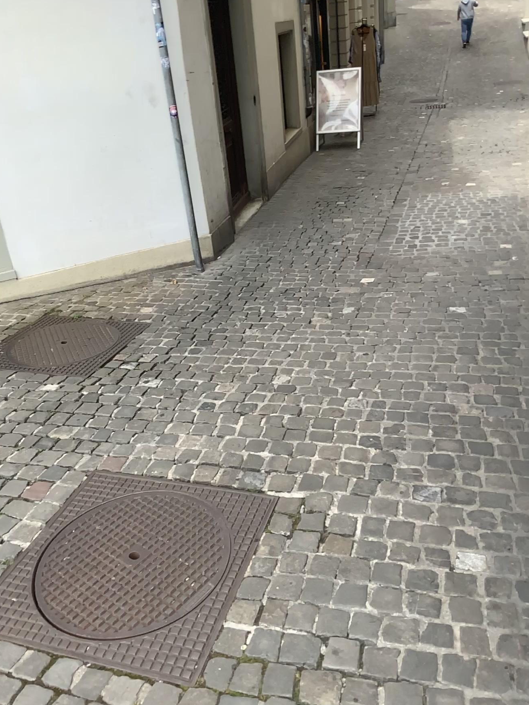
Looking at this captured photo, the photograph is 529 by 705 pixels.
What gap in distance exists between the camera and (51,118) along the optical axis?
4347 mm

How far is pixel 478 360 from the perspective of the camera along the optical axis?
10.7 ft

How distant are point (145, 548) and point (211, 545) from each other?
23 cm

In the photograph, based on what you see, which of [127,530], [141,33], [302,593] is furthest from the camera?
[141,33]

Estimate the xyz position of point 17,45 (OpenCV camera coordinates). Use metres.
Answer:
(-1.60, -1.99, 4.09)

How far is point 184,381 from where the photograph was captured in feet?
10.9

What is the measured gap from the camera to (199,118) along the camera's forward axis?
492cm

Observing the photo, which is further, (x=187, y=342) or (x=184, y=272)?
(x=184, y=272)

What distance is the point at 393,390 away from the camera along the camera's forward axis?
10.0ft

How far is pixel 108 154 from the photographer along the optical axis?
15.1 ft

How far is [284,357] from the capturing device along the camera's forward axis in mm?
3484

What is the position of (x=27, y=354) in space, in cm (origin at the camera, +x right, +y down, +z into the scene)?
(-141, 1, 379)

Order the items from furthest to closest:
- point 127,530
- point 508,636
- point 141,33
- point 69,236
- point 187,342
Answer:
point 69,236, point 141,33, point 187,342, point 127,530, point 508,636

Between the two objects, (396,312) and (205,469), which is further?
(396,312)

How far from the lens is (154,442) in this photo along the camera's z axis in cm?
281

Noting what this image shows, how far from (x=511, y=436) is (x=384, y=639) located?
1.16 metres

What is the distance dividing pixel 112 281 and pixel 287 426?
8.48ft

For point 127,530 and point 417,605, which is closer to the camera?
point 417,605

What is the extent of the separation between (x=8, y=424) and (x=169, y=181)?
2527 millimetres

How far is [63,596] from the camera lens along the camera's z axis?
2045 millimetres

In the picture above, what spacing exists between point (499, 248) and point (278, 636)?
3875mm

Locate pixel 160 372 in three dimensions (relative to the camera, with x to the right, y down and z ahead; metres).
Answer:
(-0.56, 0.11, 3.44)

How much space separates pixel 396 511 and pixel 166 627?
862mm
